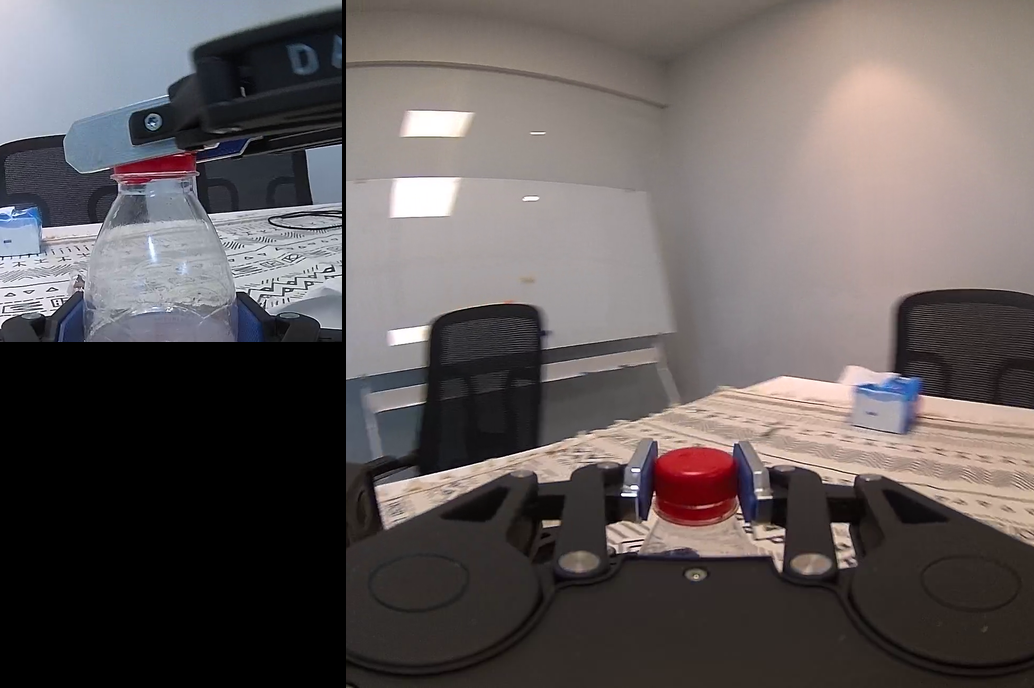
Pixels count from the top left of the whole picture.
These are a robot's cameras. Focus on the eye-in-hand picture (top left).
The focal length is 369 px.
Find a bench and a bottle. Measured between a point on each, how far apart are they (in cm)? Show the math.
Bench: at (284, 264), depth ≈ 50.4 cm
Bottle: at (157, 299), depth ≈ 11.0 cm
Difference in the image plane ≈ 18.3 cm
Depth difference = 50.4 − 11.0 = 39.4 cm
Distance = √(difference in the image plane² + depth difference²) = √(18.3² + 39.4²) = 43.4 cm
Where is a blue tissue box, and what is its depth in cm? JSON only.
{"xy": [12, 232], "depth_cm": 60.0}
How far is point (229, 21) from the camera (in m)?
1.711
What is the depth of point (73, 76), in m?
1.546
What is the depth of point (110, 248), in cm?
11.5
